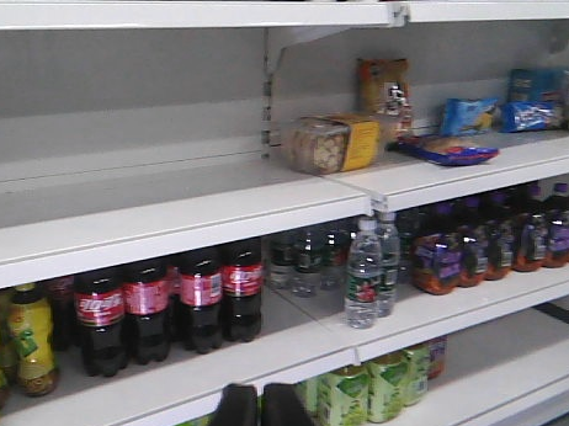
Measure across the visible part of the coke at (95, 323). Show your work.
True size ≈ 7.1 cm
Edges: (79, 325), (123, 320)
Size in the image = √((123 − 79)² + (325 − 320)²) = 44 px
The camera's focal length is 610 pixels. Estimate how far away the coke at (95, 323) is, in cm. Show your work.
Distance from the camera = focal length × true size / size in the image = 610 × 7.1 / 44 = 98.4 cm
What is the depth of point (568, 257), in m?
1.505
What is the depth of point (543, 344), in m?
1.668
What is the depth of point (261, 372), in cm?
107.3
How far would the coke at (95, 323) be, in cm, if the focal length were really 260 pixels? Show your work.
Distance from the camera = focal length × true size / size in the image = 260 × 7.1 / 44 = 42.0 cm
